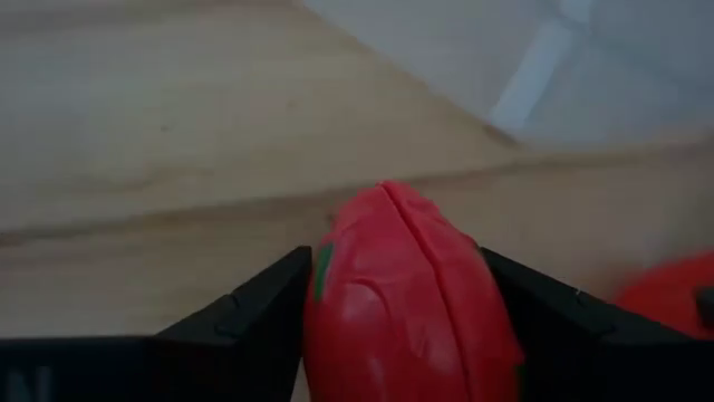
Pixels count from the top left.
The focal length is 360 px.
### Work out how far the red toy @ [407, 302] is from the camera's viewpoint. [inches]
The estimated depth of the red toy @ [407, 302] from the camera is 2.8in.

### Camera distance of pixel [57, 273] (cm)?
The camera sees pixel [57, 273] at a depth of 10.5cm.

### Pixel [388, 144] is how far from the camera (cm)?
In camera coordinates, pixel [388, 144] has a depth of 12.1cm.

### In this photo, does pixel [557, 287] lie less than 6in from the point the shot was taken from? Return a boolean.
true

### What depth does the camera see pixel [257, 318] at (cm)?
Looking through the camera, pixel [257, 318] is about 6.4cm away.

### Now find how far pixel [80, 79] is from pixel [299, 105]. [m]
The distance of pixel [299, 105] from pixel [80, 79] is about 0.071m.

